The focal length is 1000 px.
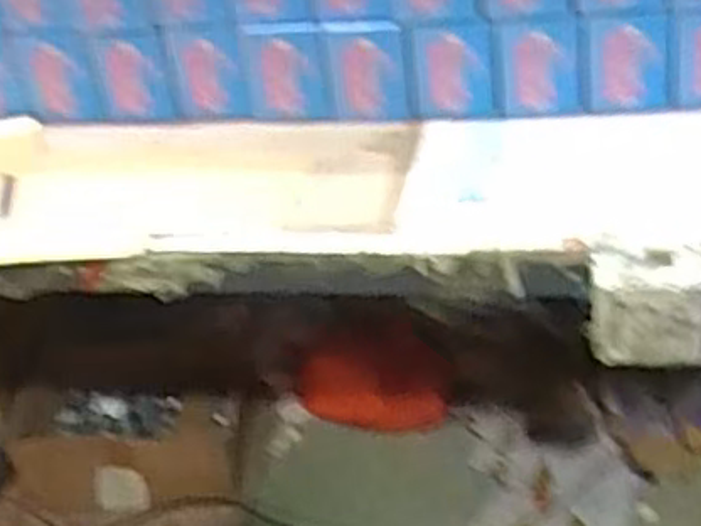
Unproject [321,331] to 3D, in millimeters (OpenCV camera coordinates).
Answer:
(-52, 120, 1772)

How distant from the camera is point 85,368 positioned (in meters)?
1.737

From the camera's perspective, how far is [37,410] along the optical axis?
1.781 m

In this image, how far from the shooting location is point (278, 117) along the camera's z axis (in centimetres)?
115.3

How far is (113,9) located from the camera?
1.128 metres

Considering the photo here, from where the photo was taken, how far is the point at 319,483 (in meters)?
1.625

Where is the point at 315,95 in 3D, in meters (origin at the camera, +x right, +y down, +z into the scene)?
(-0.039, -0.188, 1.130)

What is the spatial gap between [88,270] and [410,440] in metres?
0.890

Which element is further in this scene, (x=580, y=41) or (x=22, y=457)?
(x=22, y=457)

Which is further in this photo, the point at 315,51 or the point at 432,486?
the point at 432,486

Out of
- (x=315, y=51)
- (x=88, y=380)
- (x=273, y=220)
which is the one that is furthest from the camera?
(x=88, y=380)

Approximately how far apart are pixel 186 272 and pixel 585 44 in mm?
474

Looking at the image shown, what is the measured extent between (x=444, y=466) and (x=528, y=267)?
2.831ft

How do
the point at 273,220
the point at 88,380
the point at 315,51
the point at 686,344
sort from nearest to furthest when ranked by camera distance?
the point at 686,344, the point at 273,220, the point at 315,51, the point at 88,380

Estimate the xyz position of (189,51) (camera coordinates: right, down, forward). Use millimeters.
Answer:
(-180, -236, 1130)

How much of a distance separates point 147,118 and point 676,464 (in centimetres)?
94.8

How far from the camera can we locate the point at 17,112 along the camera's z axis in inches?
48.19

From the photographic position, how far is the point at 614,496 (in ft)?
4.990

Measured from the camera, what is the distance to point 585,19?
1021 millimetres

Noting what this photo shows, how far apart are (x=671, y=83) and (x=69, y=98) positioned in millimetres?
685

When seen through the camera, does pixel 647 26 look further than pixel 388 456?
No

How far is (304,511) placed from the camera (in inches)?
62.71

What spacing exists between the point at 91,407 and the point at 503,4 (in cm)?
110.8
